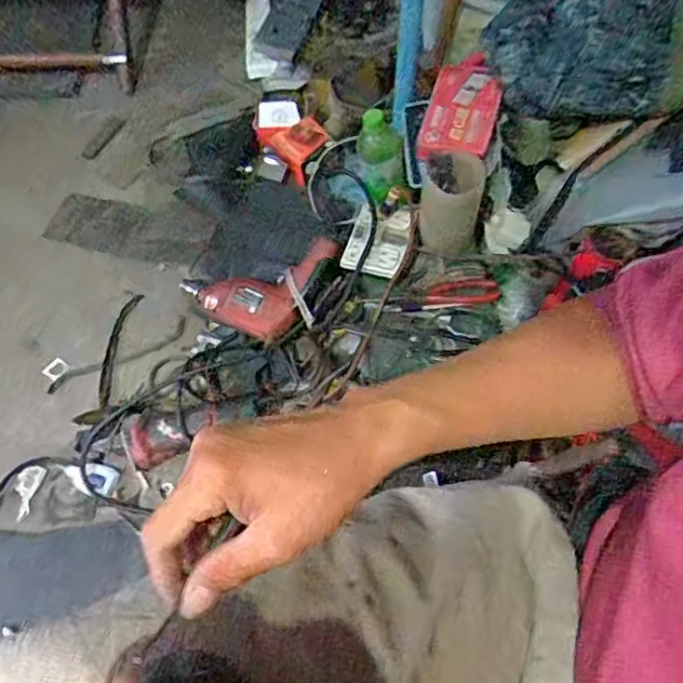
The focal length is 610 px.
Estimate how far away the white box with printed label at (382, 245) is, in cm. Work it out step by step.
Edges: (405, 209), (387, 279)
Actual size ≈ 10.1 cm
Size in pixels = √((405 - 387)² + (279 - 209)²) = 72 px
Distance from the camera = focal length × actual size / size in pixels = 610 × 10.1 / 72 = 85.6 cm
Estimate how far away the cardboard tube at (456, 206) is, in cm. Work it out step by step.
Edges: (455, 153), (448, 255)
Actual size ≈ 14.3 cm
Size in pixels = √((455 - 448)² + (255 - 153)²) = 102 px
Distance from the camera = focal length × actual size / size in pixels = 610 × 14.3 / 102 = 85.5 cm
